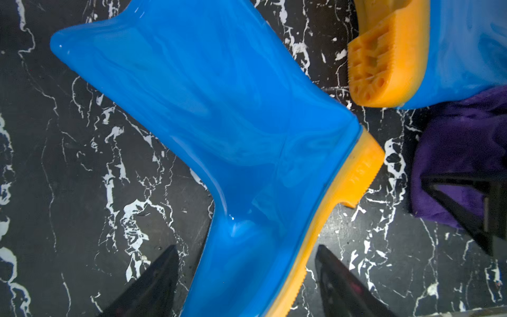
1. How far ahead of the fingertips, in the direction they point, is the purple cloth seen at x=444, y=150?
Roughly 11 centimetres
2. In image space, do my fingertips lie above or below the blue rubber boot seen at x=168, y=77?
Below
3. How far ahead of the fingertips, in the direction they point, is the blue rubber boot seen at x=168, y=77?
Roughly 12 centimetres
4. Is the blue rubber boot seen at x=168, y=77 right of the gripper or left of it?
Left
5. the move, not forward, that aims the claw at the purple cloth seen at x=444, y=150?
21 centimetres to the right / 1 centimetre up
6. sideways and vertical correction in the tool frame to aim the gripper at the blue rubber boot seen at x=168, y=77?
7 centimetres to the left; 7 centimetres up
